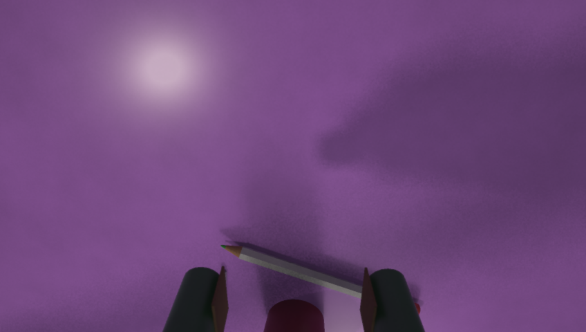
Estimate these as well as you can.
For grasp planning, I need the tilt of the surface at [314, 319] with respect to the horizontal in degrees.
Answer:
approx. 87°
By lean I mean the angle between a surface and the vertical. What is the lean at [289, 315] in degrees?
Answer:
approx. 3°
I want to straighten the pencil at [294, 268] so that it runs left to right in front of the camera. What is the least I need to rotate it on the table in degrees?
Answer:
approx. 19°
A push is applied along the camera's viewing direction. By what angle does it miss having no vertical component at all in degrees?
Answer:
approx. 63°
